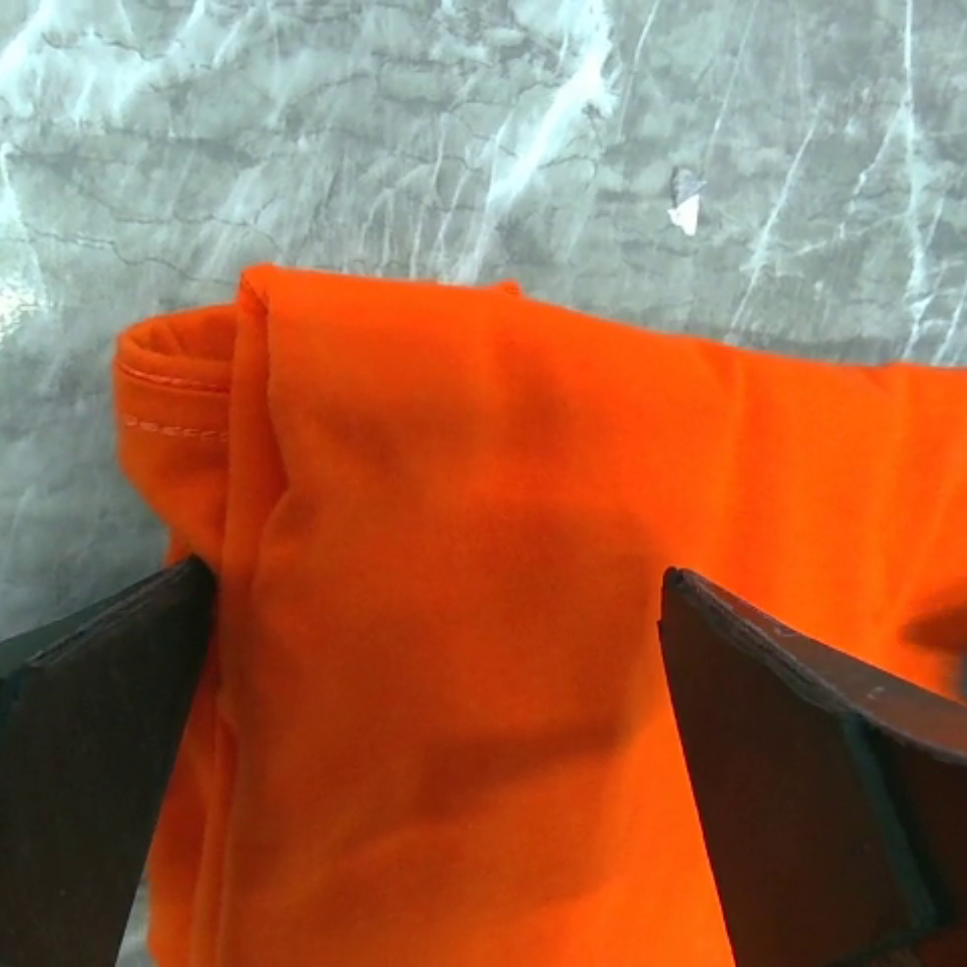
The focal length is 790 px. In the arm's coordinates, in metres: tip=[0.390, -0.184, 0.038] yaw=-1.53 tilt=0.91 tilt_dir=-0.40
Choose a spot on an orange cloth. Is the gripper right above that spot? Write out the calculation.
Orange cloth: at (440, 488)
Where the gripper would land: (431, 582)
Error right in the image ≈ -0.001 m
Error up in the image ≈ 0.018 m
Image right, in the arm's axes = (cos(yaw), sin(yaw)) = (cos(-1.53), sin(-1.53)) = (0.041, -0.999)
Image up, in the arm's axes = (-sin(yaw), cos(yaw)) = (0.999, 0.041)
Move = error right × image right + error up × image up = -0.001 × (0.041, -0.999) + 0.018 × (0.999, 0.041) = (0.018, 0.002) m
Target = tip + move = (0.390, -0.184) + (0.018, 0.002) = (0.408, -0.182) m
Distance to move = √(0.018² + 0.002²) = 0.018 m
Lined up (within 0.02 m)? 0.018 < 0.02, so yes
